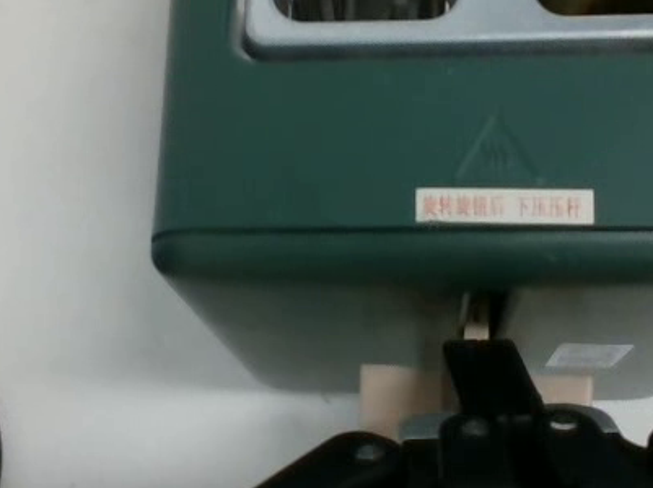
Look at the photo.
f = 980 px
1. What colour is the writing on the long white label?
The writing on the label is red.
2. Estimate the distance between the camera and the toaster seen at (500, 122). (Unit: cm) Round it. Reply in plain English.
The toaster seen at (500, 122) sits 17 cm from the camera.
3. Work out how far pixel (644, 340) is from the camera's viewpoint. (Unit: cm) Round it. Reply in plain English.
Seen from the camera, pixel (644, 340) lies at a depth of 21 cm.
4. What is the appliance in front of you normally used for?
Toasting bread
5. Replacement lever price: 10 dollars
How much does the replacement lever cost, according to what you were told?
The replacement lever costs 10 dollars.
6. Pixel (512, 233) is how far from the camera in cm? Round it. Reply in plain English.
From where the picture was taken, pixel (512, 233) is about 16 cm away.
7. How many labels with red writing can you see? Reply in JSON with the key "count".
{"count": 1}
